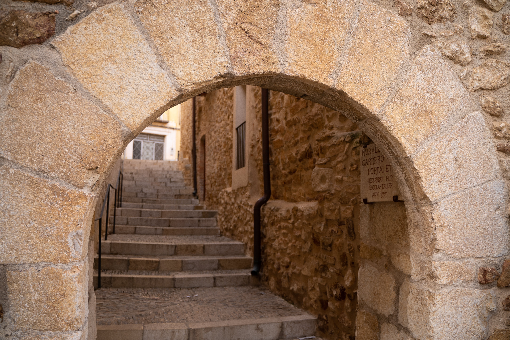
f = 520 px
From the lens, the voussoir stone at pixel (117, 64) is about 3.06 meters away.
